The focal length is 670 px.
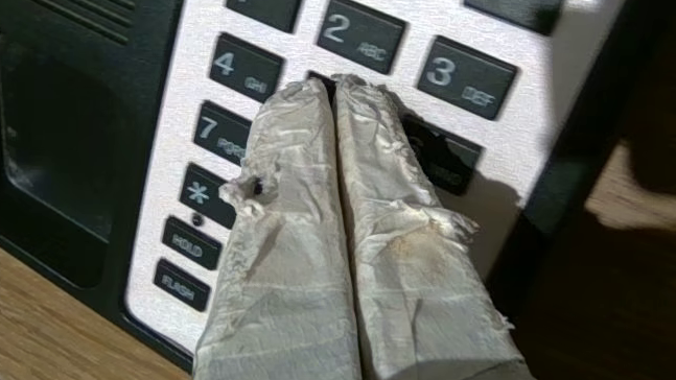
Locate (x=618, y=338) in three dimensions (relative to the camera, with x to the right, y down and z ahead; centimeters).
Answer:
(5.9, 3.1, 15.2)

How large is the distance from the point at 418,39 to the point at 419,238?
0.040m

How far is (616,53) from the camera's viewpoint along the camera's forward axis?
0.106 metres

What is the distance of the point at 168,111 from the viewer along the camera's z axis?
13.7 cm

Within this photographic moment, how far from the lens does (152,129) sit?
0.140m

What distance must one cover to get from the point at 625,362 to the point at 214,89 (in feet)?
0.343

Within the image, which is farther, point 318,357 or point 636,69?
point 636,69

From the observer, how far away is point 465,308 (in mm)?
83

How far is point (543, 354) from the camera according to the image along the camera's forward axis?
6.22 inches

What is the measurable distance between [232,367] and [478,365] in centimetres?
2.7

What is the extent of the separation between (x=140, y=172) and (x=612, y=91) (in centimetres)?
9.4

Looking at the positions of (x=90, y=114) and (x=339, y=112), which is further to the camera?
(x=90, y=114)

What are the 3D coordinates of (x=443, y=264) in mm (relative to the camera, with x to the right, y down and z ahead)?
(13, 9, 88)

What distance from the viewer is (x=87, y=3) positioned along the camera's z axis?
136 mm

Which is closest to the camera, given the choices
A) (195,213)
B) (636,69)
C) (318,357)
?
(318,357)

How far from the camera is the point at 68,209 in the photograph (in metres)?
0.171

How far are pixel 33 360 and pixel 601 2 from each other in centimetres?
19.9

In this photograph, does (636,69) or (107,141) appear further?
(107,141)

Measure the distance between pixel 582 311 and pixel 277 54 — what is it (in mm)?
87

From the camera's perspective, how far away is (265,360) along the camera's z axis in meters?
0.075

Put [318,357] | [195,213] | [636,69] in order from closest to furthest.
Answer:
[318,357] → [636,69] → [195,213]

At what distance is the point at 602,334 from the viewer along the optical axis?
153 mm

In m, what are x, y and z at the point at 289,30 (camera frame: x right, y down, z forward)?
(-0.009, -0.029, 0.122)
